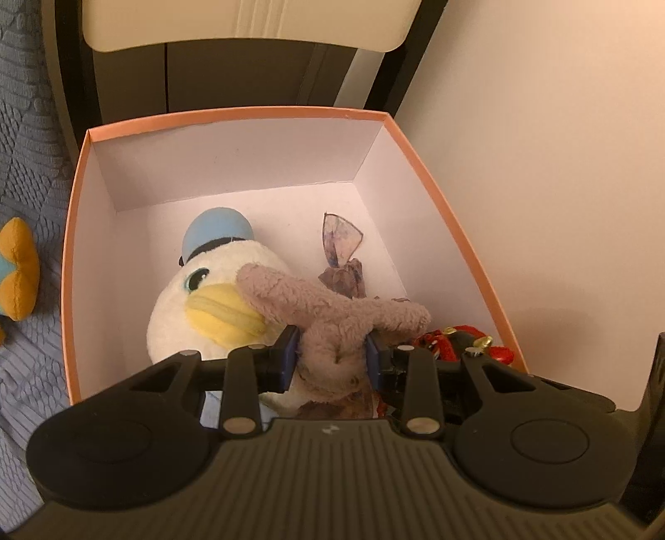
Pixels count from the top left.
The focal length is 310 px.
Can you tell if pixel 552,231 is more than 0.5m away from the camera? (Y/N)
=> N
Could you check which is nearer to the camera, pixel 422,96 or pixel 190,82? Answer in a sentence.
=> Depth-wise, of pixel 422,96 and pixel 190,82, the nearer is pixel 422,96.
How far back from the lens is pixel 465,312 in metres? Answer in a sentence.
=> Pixel 465,312 appears at a camera distance of 0.222m.
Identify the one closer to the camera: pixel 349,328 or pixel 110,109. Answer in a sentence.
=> For pixel 349,328 versus pixel 110,109, closer to the camera is pixel 349,328.
